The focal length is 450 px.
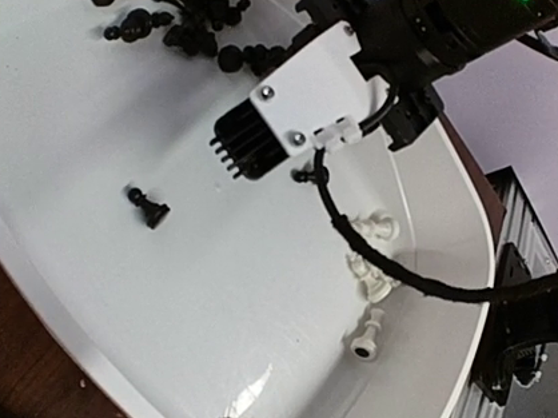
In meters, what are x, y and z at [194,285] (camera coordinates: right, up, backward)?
(-0.048, -0.042, -0.249)

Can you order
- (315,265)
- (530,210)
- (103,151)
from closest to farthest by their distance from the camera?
(103,151), (315,265), (530,210)

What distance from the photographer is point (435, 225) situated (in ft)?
1.131

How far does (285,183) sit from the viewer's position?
312 mm

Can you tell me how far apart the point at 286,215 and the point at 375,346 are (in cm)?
10.9

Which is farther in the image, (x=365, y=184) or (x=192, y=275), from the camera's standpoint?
(x=365, y=184)

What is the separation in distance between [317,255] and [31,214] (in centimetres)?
18.8

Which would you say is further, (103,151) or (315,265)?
(315,265)

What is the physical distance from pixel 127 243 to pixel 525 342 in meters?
0.405

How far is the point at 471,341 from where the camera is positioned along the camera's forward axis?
270 millimetres

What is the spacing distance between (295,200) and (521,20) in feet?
0.620

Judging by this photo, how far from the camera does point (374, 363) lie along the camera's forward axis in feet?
0.973

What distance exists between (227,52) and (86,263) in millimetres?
168

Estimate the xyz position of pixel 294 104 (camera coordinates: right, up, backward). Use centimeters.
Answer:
(0.6, 4.7, -20.1)

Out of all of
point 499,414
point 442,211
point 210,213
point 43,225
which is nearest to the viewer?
point 43,225

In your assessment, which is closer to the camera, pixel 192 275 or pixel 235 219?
pixel 192 275

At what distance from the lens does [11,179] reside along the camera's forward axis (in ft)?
0.661

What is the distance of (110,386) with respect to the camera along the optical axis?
13.4 cm

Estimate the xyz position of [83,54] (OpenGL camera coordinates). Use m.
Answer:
(-0.118, 0.092, -0.243)

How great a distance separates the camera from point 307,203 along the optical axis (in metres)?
0.319

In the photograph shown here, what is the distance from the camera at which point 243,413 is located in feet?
0.793

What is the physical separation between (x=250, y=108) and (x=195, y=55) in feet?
0.380

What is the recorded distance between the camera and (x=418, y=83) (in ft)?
0.753
